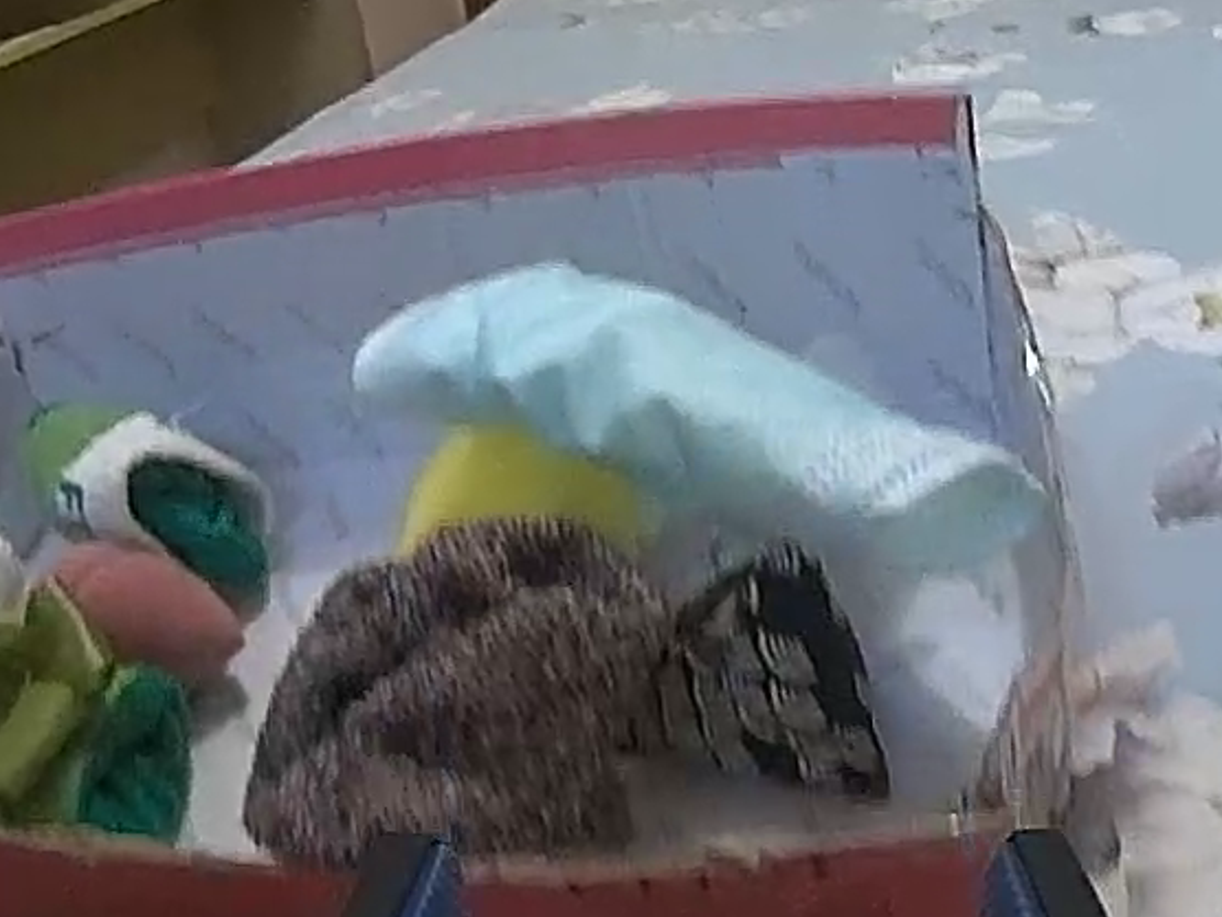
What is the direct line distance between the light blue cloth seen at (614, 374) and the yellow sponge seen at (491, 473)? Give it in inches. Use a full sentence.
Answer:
Measured in 3D, the distance from the light blue cloth seen at (614, 374) to the yellow sponge seen at (491, 473) is 2.3 in.
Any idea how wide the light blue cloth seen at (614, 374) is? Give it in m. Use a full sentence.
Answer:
The real width of the light blue cloth seen at (614, 374) is roughly 0.036 m.
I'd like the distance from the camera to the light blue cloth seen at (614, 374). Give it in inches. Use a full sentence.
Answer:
In this image, the depth of the light blue cloth seen at (614, 374) is roughly 9.0 in.
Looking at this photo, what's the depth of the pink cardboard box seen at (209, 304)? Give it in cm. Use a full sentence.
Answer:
From the viewpoint of this photo, the pink cardboard box seen at (209, 304) is 33.4 cm away.
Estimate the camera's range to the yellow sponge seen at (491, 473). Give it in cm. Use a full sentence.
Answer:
The yellow sponge seen at (491, 473) lies at roughly 27.7 cm from the camera.
